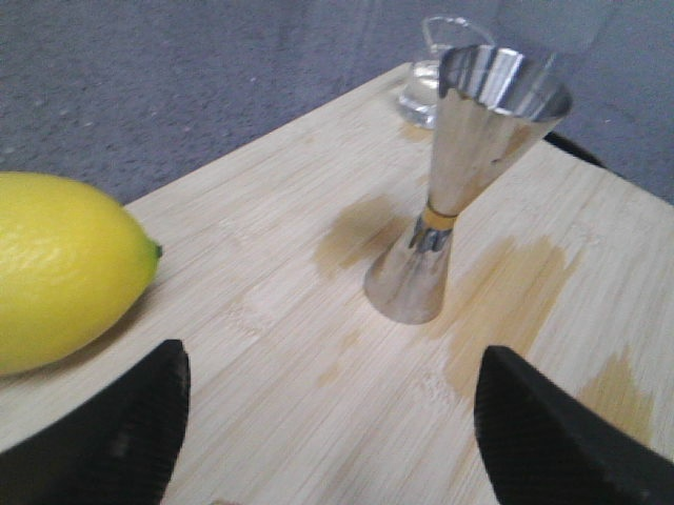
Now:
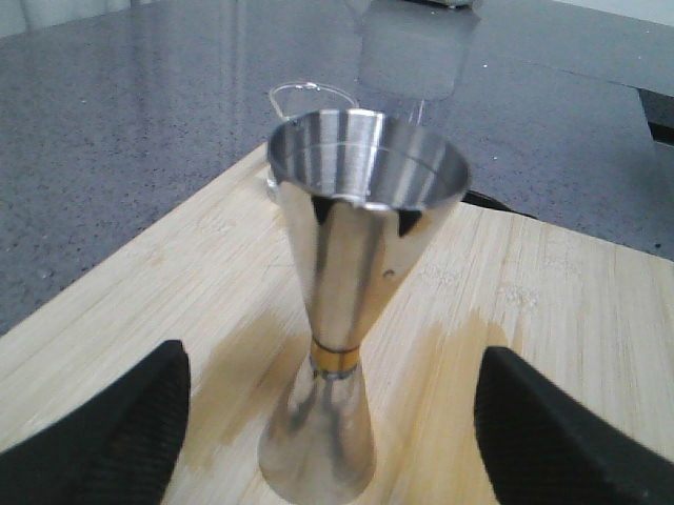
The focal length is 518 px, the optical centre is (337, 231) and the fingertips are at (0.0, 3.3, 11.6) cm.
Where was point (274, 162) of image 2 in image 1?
[443, 72]
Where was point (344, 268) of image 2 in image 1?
[463, 152]
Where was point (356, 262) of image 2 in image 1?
[473, 149]
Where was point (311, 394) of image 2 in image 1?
[414, 242]
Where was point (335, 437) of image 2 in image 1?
[422, 278]
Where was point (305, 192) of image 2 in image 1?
[458, 94]
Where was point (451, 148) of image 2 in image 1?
[563, 89]
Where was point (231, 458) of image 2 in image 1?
[346, 277]
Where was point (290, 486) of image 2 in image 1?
[382, 303]
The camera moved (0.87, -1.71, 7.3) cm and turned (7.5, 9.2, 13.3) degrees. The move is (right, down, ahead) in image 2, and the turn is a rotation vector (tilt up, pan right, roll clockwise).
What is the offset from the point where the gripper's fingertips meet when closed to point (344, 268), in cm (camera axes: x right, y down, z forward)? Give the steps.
Same point in image 1: (463, 152)
Lens distortion: small
With the camera's turn undone = (463, 152) rotated by (-7.5, -9.2, -13.3) degrees = (364, 205)
Disparity in y = 205 - 268 = -63 px
Pixels from centre = 205 - 231 = -26 px
Depth = (focal length * move down - pixels from centre * move ahead) / disparity = (518 * (-1.71) - (-26) * 7.3) / (-63) = (-885.78 - (-189.8)) / (-63) = -695.98 / (-63) = 11.0 cm
Right of the camera = (x - centre x) * depth / focal length = (344 - 337) * 11.0 / 518 = 0.1 cm
Down from the camera = (y - centre y) * depth / focal length = (268 - 231) * 11.0 / 518 = 0.8 cm
From the fingertips = (right, down, depth) - fingertips = (0.1, 0.8, 11.0) - (0.0, 3.3, 11.6) = (0.1, -2.5, -0.6) cm
Would the fingertips close on that exact spot? no
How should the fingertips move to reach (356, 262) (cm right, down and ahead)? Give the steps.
Same point in image 1: (473, 149)
Lens distortion: small
With the camera's turn undone = (473, 149) rotated by (-7.5, -9.2, -13.3) degrees = (373, 200)
Disparity in y = 200 - 262 = -62 px
Pixels from centre = 200 - 231 = -31 px
Depth = (focal length * move down - pixels from centre * move ahead) / disparity = (518 * (-1.71) - (-31) * 7.3) / (-62) = (-885.78 - (-226.3)) / (-62) = -659.48 / (-62) = 10.6 cm
Right of the camera = (x - centre x) * depth / focal length = (356 - 337) * 10.6 / 518 = 0.4 cm
Down from the camera = (y - centre y) * depth / focal length = (262 - 231) * 10.6 / 518 = 0.6 cm
From the fingertips = (right, down, depth) - fingertips = (0.4, 0.6, 10.6) - (0.0, 3.3, 11.6) = (0.4, -2.7, -1.0) cm
Would the fingertips close on that exact spot? no
